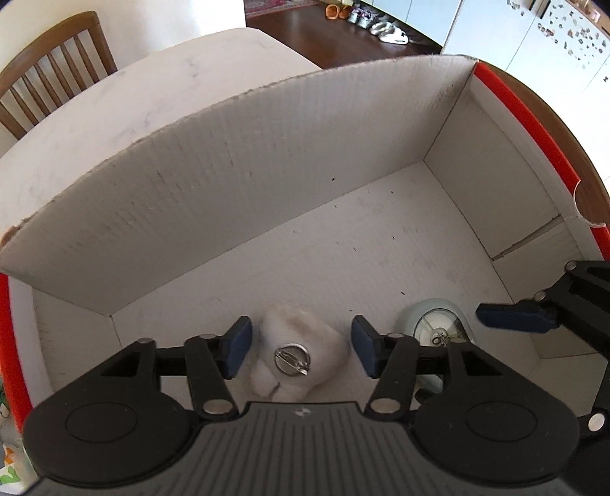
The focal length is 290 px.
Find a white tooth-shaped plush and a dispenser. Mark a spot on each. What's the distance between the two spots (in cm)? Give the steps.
White tooth-shaped plush: pixel (301, 355), depth: about 13.8 cm
Dispenser: pixel (439, 324), depth: about 15.8 cm
Gap in the image plane: about 8.5 cm
Depth gap = 15.8 - 13.8 = 2.0 cm
Distance = sqrt(gap in the image plane^2 + depth gap^2) = sqrt(8.5^2 + 2.0^2) = 8.7 cm
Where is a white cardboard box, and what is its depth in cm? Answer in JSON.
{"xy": [236, 198], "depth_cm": 14.3}
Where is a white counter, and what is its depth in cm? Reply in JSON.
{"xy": [160, 99], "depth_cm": 24.2}
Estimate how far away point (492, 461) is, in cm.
3.5
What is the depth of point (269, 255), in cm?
18.6
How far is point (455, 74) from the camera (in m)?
0.125
